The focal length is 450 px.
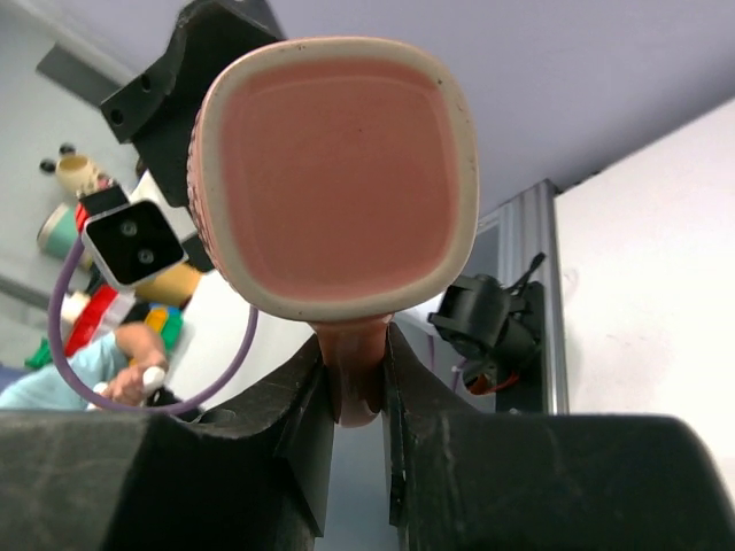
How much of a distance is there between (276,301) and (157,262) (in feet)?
0.648

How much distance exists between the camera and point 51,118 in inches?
91.49

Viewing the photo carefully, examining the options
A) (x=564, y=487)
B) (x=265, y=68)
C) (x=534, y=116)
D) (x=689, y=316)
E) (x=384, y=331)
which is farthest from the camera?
(x=534, y=116)

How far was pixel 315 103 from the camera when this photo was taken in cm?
8.9

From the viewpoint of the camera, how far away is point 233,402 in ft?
0.272

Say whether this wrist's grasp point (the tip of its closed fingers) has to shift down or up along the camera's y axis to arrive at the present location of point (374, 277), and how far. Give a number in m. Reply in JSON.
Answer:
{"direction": "up", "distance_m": 0.018}

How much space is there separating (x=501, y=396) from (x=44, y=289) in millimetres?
2323

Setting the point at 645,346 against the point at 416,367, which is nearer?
the point at 416,367

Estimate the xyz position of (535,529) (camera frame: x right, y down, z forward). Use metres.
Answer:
(0.011, 0.017, 0.030)

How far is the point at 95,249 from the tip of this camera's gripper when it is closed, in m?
0.180

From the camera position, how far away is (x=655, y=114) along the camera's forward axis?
1.982 feet

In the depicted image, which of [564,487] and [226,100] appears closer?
[564,487]

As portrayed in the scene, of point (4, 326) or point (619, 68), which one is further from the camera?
point (4, 326)

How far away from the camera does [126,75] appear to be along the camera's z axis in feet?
2.187

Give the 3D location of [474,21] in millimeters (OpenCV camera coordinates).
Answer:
(121, -311, 553)

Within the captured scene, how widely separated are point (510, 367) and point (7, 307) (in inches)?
92.96

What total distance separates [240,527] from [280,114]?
0.072 meters

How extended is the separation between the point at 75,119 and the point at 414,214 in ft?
9.580

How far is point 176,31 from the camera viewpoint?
0.170m

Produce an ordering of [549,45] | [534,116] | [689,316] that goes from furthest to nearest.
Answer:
[534,116]
[549,45]
[689,316]

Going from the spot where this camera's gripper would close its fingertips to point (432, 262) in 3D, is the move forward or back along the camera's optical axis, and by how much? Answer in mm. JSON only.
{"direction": "back", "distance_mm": 50}

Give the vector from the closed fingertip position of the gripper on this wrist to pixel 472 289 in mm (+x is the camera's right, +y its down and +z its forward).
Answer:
(113, 0, 357)

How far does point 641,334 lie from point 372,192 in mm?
482

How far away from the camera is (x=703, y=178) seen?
1.667ft

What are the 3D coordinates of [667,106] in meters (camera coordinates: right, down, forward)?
(0.387, -0.222, 0.592)

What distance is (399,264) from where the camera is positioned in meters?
0.099

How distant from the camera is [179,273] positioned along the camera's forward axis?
7.595ft
